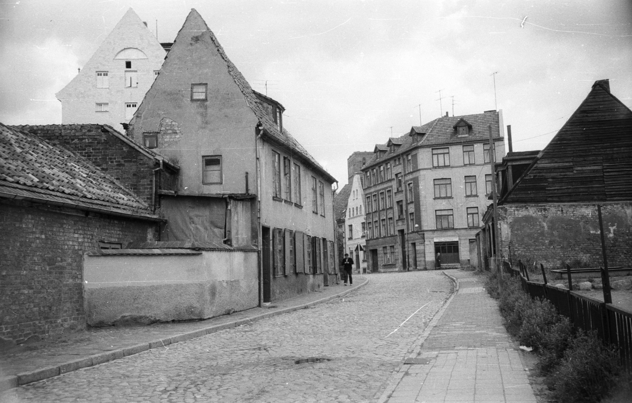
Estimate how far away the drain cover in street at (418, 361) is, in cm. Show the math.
Edges: (404, 361), (430, 361)
Actual span ≈ 36.6 cm
Apparent span = 430 - 404 = 26 px
Focal length ≈ 620 px
Distance from the camera = focal length * actual span / apparent span = 620 * 36.6 / 26 = 872.8 cm
